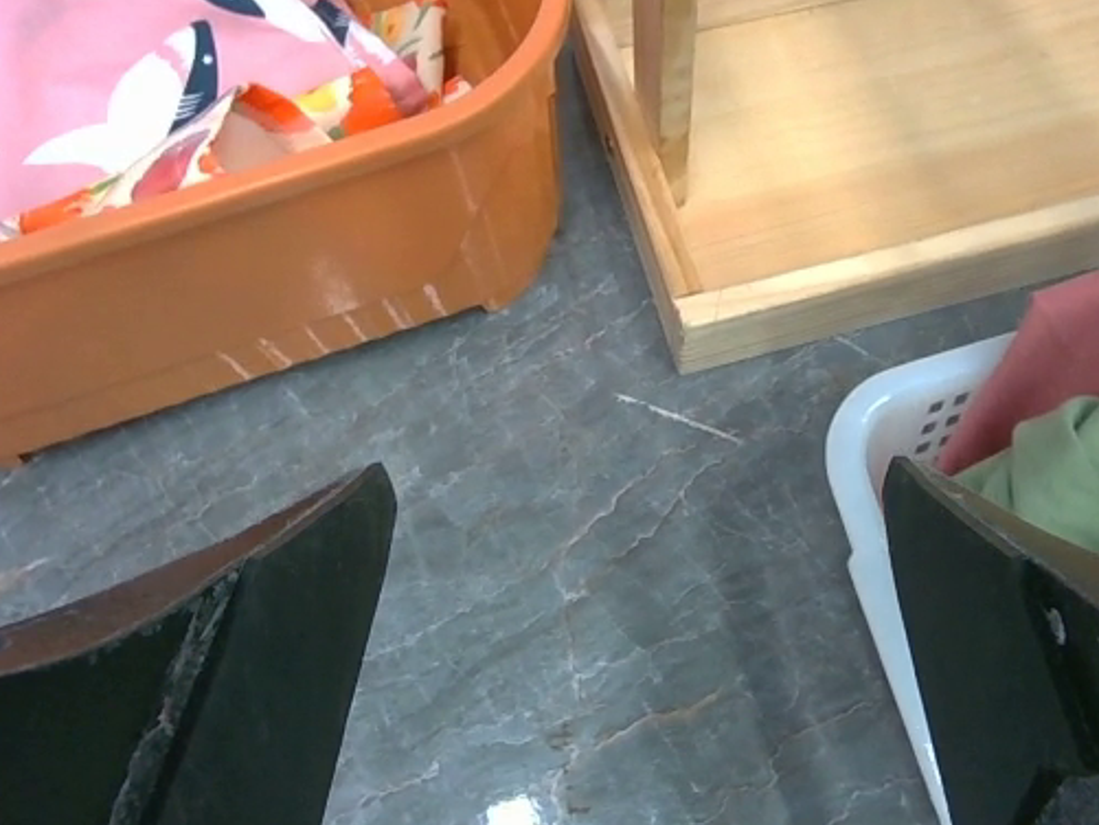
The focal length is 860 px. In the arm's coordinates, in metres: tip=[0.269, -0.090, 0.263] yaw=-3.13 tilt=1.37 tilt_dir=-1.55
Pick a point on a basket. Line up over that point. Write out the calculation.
Basket: at (904, 413)
Where the gripper would land: (650, 693)
Gap right in the image ≈ 0.096 m
Gap up in the image ≈ 0.087 m
Image right, in the arm's axes = (cos(yaw), sin(yaw)) = (cos(-3.13), sin(-3.13)) = (-1.000, -0.012)
Image up, in the arm's axes = (-sin(yaw), cos(yaw)) = (0.012, -1.000)
Move = gap right × image right + gap up × image up = 0.096 × (-1.000, -0.012) + 0.087 × (0.012, -1.000) = (-0.095, -0.088) m
Target = tip + move = (0.269, -0.090) + (-0.095, -0.088) = (0.174, -0.178) m
Length of the move = √((-0.095)² + (-0.088)²) = 0.129 m
Lined up before moving (within 0.02 m)? 0.129 ≥ 0.02, so no
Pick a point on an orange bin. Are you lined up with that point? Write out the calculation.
Orange bin: at (86, 325)
Where the gripper would land: (650, 693)
Gap right in the image ≈ -0.214 m
Gap up in the image ≈ 0.116 m
Image right, in the arm's axes = (cos(yaw), sin(yaw)) = (cos(-3.13), sin(-3.13)) = (-1.000, -0.012)
Image up, in the arm's axes = (-sin(yaw), cos(yaw)) = (0.012, -1.000)
Move = gap right × image right + gap up × image up = -0.214 × (-1.000, -0.012) + 0.116 × (0.012, -1.000) = (0.215, -0.113) m
Target = tip + move = (0.269, -0.090) + (0.215, -0.113) = (0.484, -0.203) m
Length of the move = √(0.215² + (-0.113)²) = 0.243 m
Lined up (within 0.02 m)? 0.243 ≥ 0.02, so no
